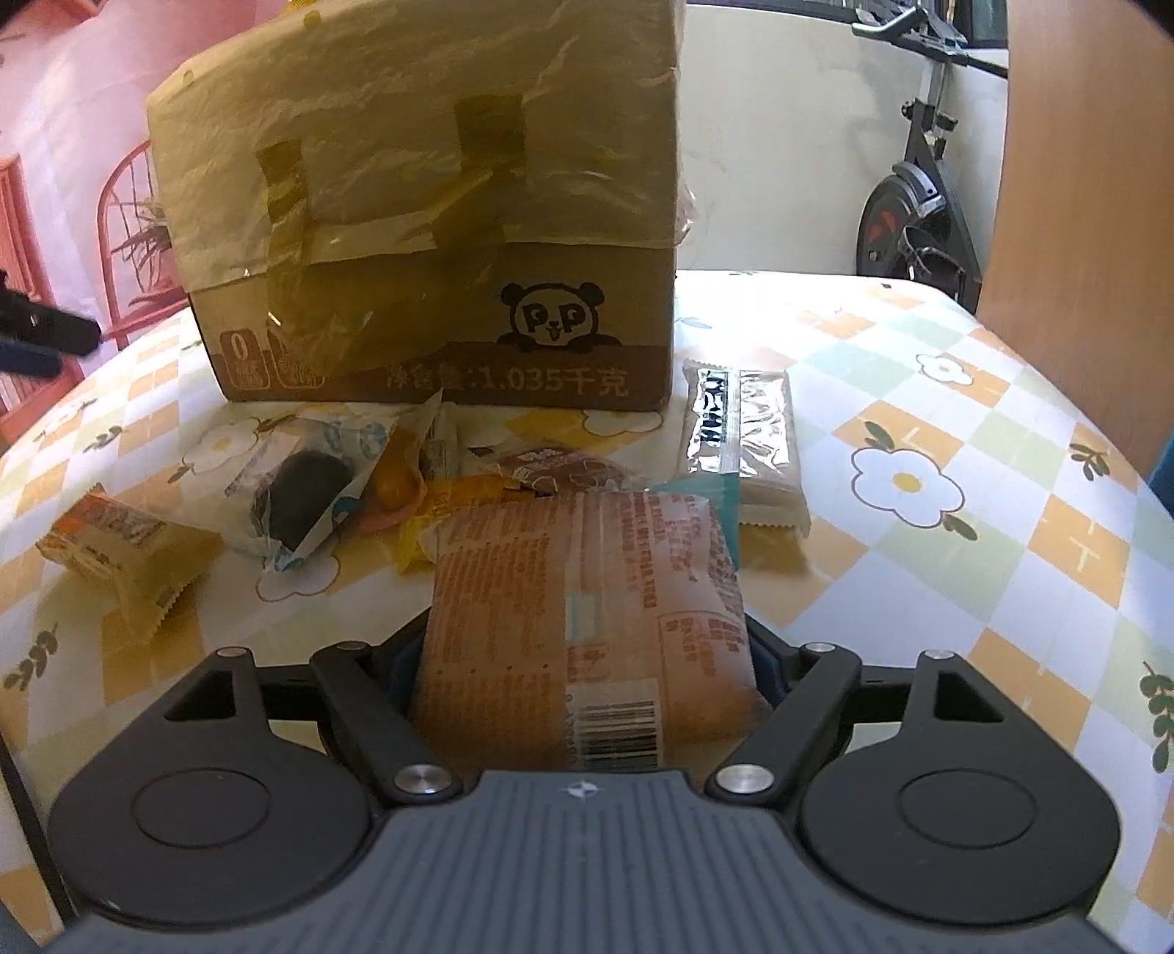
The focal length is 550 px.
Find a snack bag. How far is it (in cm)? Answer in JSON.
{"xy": [739, 419], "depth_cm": 22.2}
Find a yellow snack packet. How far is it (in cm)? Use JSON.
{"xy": [438, 494], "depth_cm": 21.2}
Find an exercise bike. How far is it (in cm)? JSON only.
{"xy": [915, 233], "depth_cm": 77.5}
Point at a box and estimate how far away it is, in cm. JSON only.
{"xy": [405, 200], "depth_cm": 21.0}
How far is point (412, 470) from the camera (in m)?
0.219
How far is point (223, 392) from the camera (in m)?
0.310
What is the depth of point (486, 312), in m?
0.242
